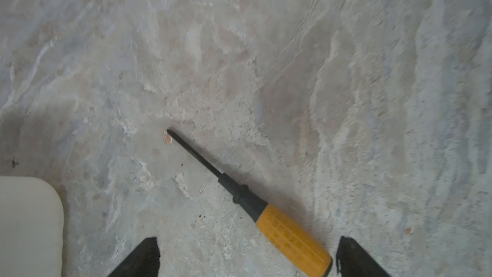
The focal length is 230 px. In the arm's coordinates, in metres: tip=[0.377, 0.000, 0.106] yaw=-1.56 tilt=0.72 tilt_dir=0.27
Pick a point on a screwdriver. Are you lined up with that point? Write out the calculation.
Screwdriver: at (289, 237)
Where the gripper would land if lowered vertically: (270, 213)
Gap right in the picture ≈ 0.013 m
Gap up in the picture ≈ -0.014 m
Picture right, in the arm's axes = (cos(yaw), sin(yaw)) = (cos(-1.56), sin(-1.56)) = (0.011, -1.000)
Picture up, in the arm's axes = (-sin(yaw), cos(yaw)) = (1.000, 0.011)
Move = gap right × picture right + gap up × picture up = 0.013 × (0.011, -1.000) + (-0.014) × (1.000, 0.011) = (-0.014, -0.013) m
Goal = tip + move = (0.377, 0.000) + (-0.014, -0.013) = (0.363, -0.013) m
Length of the move = √((-0.014)² + (-0.013)²) = 0.019 m
Lined up (within 0.02 m)? 0.019 < 0.02, so yes
